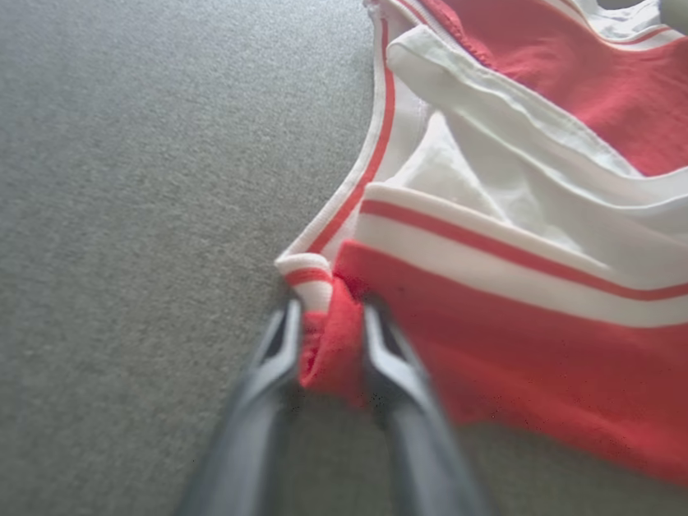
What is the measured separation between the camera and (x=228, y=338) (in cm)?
9.2

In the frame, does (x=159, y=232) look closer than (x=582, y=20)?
Yes

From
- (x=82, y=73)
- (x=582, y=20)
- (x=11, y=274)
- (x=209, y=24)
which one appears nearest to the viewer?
(x=11, y=274)

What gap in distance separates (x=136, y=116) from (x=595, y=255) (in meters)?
0.140

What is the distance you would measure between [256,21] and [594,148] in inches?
5.31

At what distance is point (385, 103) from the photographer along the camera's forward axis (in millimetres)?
140

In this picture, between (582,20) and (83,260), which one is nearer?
(83,260)

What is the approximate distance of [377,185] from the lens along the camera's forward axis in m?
0.096

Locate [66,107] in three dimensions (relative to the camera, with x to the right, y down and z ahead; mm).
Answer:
(-83, -45, 114)

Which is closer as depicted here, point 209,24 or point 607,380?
point 607,380

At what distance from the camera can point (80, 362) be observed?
83 millimetres

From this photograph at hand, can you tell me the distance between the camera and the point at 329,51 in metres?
0.157

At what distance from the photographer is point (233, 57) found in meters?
0.142

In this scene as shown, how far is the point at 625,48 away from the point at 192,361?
0.267 m

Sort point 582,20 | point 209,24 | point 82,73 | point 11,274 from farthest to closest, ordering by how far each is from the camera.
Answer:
1. point 582,20
2. point 209,24
3. point 82,73
4. point 11,274

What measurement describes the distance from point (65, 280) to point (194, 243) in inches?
1.18

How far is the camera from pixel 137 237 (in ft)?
0.323

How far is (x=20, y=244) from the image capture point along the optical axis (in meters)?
0.091

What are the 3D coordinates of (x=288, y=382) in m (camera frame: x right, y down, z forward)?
(-0.010, 0.023, 0.075)

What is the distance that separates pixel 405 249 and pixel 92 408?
75 mm

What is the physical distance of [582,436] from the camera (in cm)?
10.0

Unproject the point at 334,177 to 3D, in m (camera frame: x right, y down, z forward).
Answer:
(-0.003, -0.025, 0.122)

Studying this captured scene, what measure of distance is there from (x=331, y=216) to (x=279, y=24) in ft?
0.332
